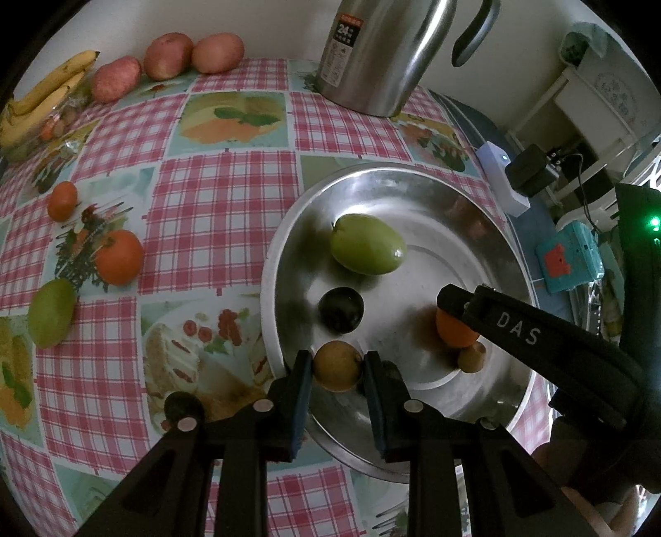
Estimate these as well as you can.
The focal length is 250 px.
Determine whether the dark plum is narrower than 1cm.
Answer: no
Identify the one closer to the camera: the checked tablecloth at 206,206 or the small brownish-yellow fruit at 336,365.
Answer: the small brownish-yellow fruit
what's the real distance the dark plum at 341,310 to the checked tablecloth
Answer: 12.3cm
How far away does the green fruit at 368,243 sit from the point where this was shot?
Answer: 15.0cm
